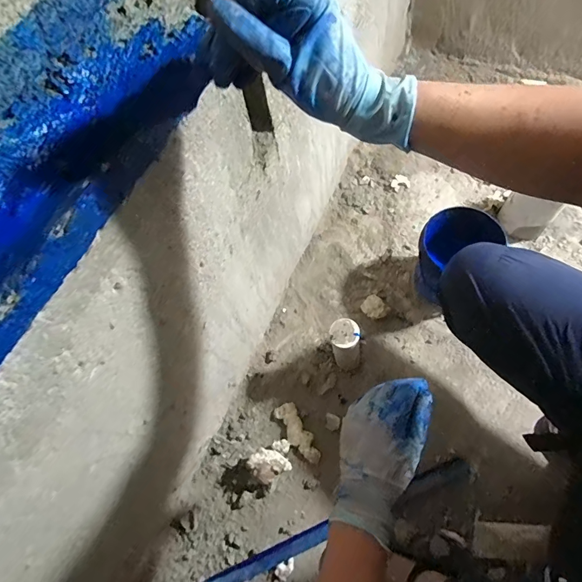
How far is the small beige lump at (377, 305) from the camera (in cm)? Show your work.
Endpoints: (366, 297), (385, 317)
True span ≈ 5.9 cm
Apparent span = √((385 − 366)² + (317 − 297)²) = 28 px
Focal length ≈ 380 px
Depth = focal length × true span ÷ apparent span = 380 × 5.9 ÷ 28 = 80.1 cm
